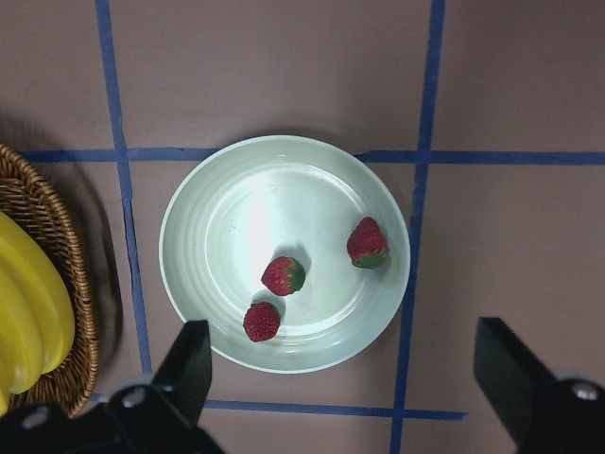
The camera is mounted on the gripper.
Taken left-right from the claw, the plate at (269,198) is located 4.7 cm to the left.
Straight-line range from the fingertips to the strawberry at (366,245): 17.2 cm.
Seen from the wrist camera, the plate sits off the gripper axis vertically, at 2.0 cm up.
For the fingertips to be even with the plate, the arm must advance 19.5 cm.
